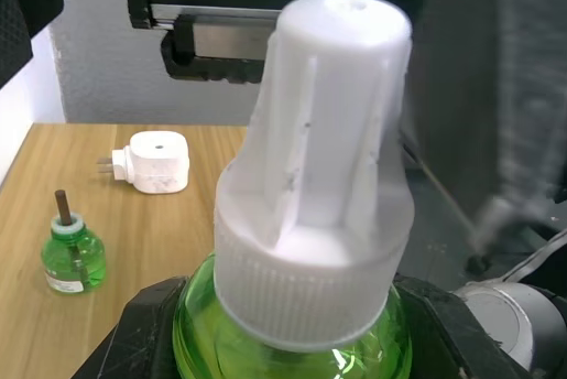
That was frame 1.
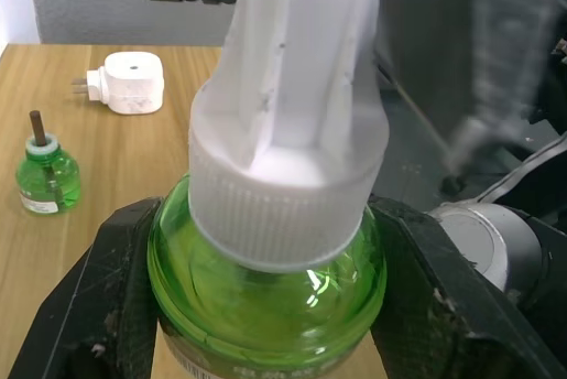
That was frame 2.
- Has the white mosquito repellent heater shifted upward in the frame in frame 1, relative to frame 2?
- no
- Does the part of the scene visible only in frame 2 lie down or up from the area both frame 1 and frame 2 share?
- down
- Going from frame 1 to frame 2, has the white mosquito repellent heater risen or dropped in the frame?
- risen
